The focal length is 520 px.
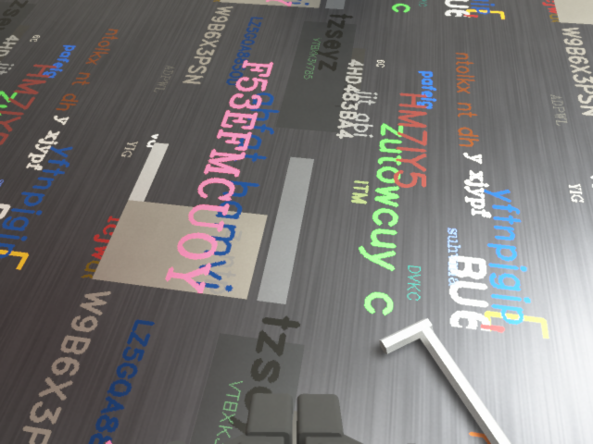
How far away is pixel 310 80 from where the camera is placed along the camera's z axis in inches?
9.84

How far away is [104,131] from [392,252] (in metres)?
0.139

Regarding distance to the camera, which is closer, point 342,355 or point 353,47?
point 342,355

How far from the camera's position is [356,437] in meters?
0.151

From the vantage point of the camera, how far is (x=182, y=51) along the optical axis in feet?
0.877

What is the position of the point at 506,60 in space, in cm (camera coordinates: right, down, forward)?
(10.3, -7.9, 25.4)

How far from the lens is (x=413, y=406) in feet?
0.510

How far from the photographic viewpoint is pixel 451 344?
0.547 feet

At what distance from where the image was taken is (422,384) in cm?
15.9

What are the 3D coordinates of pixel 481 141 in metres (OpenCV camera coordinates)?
(0.079, -0.034, 0.221)

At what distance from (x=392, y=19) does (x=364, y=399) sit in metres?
0.205

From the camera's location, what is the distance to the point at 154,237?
19.6cm

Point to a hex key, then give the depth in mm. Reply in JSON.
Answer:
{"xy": [450, 374], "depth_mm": 157}

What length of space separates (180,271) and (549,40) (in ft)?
0.711

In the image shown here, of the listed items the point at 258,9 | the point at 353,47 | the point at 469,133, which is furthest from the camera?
the point at 258,9

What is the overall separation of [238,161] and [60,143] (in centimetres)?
8.0

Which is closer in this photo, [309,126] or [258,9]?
[309,126]

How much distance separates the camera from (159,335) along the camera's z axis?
0.564ft
